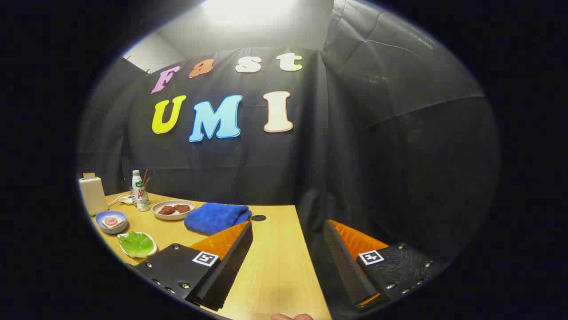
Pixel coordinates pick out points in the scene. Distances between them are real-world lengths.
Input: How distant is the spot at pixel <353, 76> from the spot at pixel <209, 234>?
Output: Approx. 97.0 centimetres
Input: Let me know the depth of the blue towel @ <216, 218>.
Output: Approx. 36.7 centimetres
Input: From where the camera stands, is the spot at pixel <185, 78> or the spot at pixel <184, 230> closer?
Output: The spot at pixel <184, 230>
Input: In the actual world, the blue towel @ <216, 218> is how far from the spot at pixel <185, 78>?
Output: Approx. 122.9 centimetres
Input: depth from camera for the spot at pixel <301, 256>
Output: Approx. 27.9 centimetres
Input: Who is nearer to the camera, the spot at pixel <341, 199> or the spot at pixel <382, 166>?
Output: The spot at pixel <382, 166>
